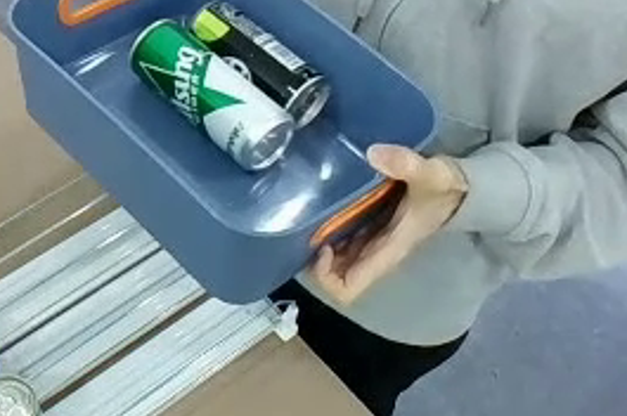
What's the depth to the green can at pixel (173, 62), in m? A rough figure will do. 0.61 meters
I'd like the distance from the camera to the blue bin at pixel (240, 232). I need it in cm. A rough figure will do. 50 centimeters
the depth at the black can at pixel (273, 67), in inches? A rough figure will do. 24 inches
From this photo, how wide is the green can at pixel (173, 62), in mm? 48 millimeters
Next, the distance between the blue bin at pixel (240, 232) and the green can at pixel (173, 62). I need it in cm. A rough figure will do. 18 centimeters
